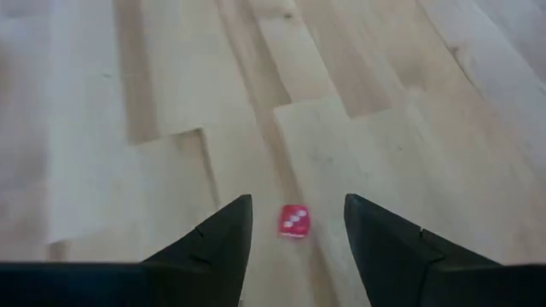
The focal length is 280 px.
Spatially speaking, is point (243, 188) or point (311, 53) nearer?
point (243, 188)

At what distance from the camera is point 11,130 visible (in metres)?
0.161

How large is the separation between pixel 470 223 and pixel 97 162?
0.672ft

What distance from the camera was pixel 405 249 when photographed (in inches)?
2.62

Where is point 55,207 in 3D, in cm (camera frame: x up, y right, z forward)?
(-2.7, -11.5, 14.4)

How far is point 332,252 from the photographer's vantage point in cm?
13.7

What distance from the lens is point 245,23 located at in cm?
19.9

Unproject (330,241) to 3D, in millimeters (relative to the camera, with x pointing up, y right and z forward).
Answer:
(-43, 28, 139)

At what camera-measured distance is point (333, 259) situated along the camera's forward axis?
0.136 m

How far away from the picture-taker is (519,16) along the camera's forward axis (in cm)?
20.5

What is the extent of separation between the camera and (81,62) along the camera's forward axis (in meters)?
0.183

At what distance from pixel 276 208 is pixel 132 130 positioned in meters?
0.097

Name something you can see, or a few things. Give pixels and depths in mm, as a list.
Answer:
- tiny red die (293, 219): 131 mm

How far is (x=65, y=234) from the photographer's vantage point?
0.138 metres

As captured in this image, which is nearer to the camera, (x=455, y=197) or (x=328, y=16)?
(x=455, y=197)

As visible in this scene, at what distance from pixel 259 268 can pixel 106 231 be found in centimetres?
8.0
